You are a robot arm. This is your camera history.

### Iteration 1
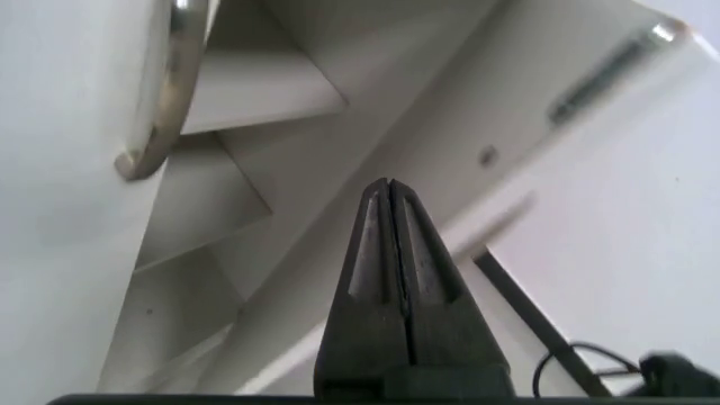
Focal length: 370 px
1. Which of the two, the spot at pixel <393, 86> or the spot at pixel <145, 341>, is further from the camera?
The spot at pixel <145, 341>.

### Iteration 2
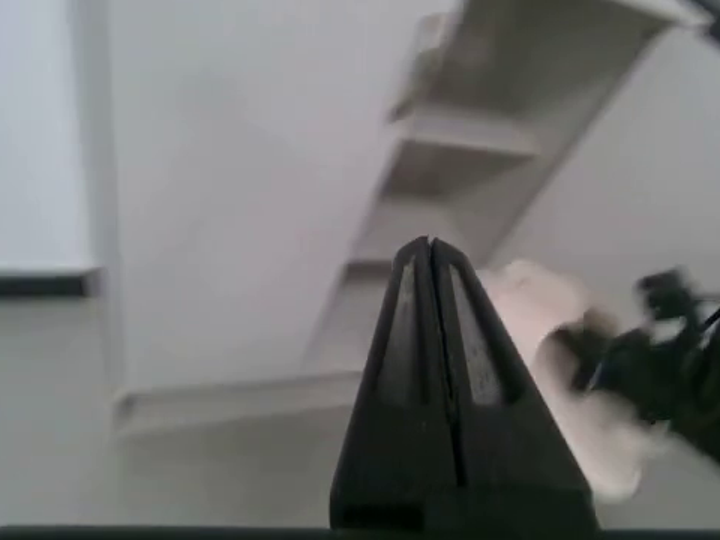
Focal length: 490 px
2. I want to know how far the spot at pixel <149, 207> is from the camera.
Around 13.7 inches.

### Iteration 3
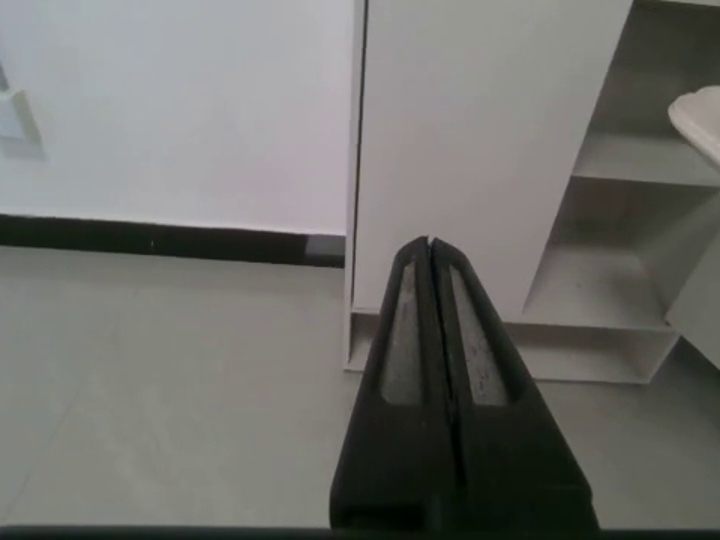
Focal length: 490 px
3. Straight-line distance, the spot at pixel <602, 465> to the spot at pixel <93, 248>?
Around 32.2 inches.
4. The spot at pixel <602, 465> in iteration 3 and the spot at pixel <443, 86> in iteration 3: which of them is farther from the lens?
The spot at pixel <602, 465> in iteration 3.
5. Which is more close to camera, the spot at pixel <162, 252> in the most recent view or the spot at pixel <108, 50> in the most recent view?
The spot at pixel <108, 50> in the most recent view.
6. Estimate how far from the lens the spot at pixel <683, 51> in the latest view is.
Around 23.3 inches.
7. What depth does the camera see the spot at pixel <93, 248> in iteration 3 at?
Around 32.1 inches.
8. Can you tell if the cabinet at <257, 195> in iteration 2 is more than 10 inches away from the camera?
Yes.
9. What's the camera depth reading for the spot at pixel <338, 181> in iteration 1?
Around 16.6 inches.
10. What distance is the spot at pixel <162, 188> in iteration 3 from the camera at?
Around 29.9 inches.
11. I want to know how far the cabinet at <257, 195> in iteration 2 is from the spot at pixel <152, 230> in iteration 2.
Around 3.1 inches.
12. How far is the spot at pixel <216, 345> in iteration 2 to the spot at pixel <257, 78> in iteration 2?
Around 10.4 inches.
